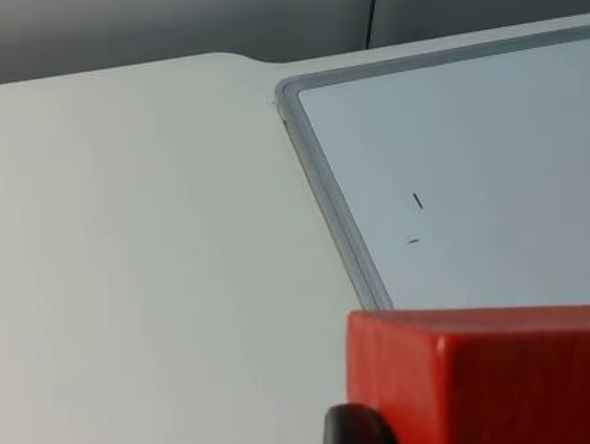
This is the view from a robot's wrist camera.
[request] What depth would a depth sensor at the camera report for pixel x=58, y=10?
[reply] 73.9 centimetres
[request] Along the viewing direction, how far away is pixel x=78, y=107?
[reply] 70.0 centimetres
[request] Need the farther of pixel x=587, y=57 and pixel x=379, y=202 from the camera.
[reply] Pixel x=587, y=57
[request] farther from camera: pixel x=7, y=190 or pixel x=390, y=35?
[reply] Pixel x=390, y=35
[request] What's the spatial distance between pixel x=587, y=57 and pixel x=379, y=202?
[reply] 24.8 centimetres
